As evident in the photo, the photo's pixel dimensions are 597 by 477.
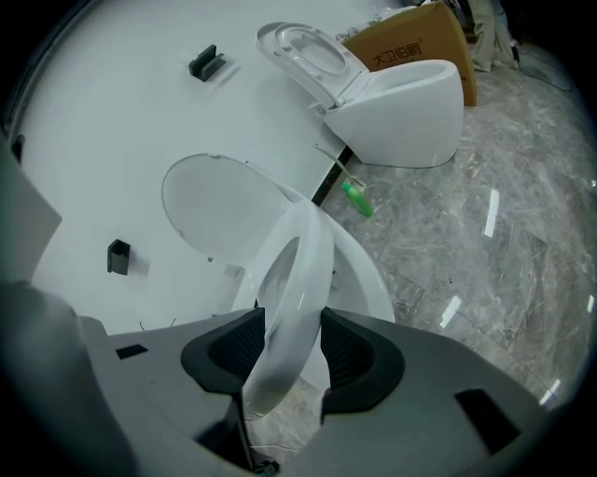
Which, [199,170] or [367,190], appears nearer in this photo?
[199,170]

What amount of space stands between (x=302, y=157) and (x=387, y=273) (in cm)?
78.4

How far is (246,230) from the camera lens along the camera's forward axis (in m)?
0.465

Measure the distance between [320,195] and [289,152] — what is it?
14.13 inches

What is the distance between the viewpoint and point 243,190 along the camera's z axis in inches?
16.28

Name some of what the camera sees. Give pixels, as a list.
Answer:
- cardboard box [410, 42]

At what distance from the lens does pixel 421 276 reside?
1.401 ft

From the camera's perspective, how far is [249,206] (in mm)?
437

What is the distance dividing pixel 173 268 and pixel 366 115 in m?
1.281

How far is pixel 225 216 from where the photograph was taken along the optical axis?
1.417 feet

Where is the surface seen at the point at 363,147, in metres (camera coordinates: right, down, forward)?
(0.374, -0.522, 0.682)

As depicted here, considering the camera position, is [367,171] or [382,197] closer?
[382,197]

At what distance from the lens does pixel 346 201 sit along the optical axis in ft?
2.758

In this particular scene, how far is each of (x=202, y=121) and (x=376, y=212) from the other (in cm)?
97.9

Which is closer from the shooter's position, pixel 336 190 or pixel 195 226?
pixel 195 226

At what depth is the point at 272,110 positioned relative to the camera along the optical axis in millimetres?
605

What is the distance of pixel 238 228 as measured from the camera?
1.498 ft

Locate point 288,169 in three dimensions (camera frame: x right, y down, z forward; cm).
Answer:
(-5.3, -41.9, 79.4)
